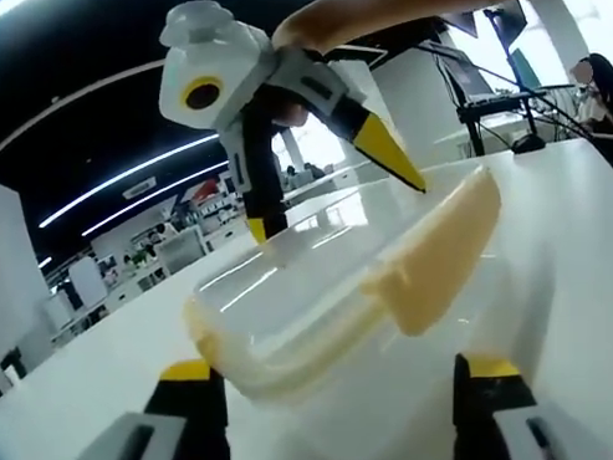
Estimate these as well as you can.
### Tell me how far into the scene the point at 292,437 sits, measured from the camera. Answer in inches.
4.3in

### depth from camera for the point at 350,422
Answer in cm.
10.6cm

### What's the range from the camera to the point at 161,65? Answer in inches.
79.9in

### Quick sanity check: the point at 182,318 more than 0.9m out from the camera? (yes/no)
no

